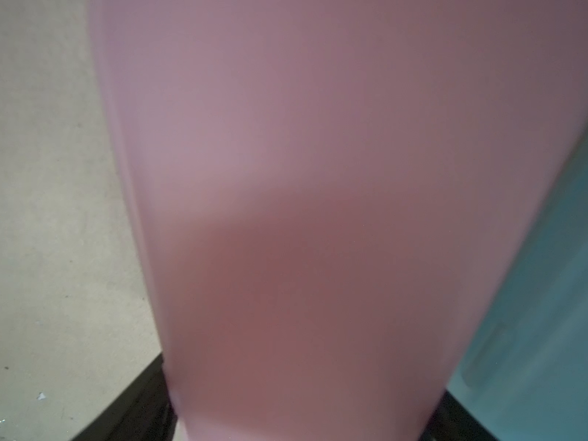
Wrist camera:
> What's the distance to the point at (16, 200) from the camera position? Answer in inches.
Along the camera's viewing axis, the point at (16, 200) is 3.8 in out.
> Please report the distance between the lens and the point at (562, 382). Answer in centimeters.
The point at (562, 382) is at a depth of 9.5 cm.
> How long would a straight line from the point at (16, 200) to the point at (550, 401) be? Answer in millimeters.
From the point at (16, 200) to the point at (550, 401) it is 223 mm.
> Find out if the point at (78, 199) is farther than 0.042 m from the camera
yes
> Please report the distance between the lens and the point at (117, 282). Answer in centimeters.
The camera sees the point at (117, 282) at a depth of 10.7 cm.
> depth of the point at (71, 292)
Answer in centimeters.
Relative to the camera, the point at (71, 292) sits at a depth of 11.2 cm.
